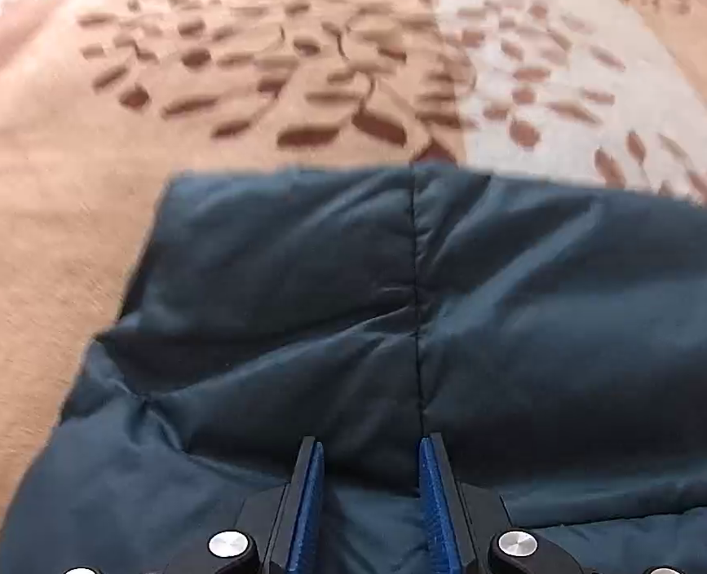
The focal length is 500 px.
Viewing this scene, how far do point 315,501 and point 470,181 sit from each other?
0.114m

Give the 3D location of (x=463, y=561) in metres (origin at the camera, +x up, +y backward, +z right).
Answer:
(-0.045, -0.071, 0.018)

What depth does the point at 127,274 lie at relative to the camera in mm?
199

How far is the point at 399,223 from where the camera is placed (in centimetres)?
15.1

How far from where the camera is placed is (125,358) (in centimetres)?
14.3

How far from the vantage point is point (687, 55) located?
0.396 meters

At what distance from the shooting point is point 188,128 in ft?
0.820

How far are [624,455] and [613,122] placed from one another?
0.839ft

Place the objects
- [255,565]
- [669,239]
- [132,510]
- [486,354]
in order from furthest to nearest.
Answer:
1. [669,239]
2. [486,354]
3. [132,510]
4. [255,565]

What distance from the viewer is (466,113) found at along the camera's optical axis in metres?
0.275

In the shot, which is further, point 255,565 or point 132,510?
point 132,510

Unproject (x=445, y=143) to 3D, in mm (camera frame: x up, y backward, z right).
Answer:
(79, -259, 49)

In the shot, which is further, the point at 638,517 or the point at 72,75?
the point at 72,75

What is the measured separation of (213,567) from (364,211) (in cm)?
11.2

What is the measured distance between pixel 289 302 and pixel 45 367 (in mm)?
114

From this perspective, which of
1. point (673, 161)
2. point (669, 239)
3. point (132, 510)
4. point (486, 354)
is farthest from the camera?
point (673, 161)

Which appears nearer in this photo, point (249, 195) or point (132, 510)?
point (132, 510)

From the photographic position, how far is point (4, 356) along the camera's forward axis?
17.3 cm

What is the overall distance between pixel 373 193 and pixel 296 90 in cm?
14.8

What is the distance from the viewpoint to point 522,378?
0.129 m

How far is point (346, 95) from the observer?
0.895 ft

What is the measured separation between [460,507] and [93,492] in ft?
0.312

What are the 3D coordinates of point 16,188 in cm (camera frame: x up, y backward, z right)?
(5.7, -22.1, -18.2)
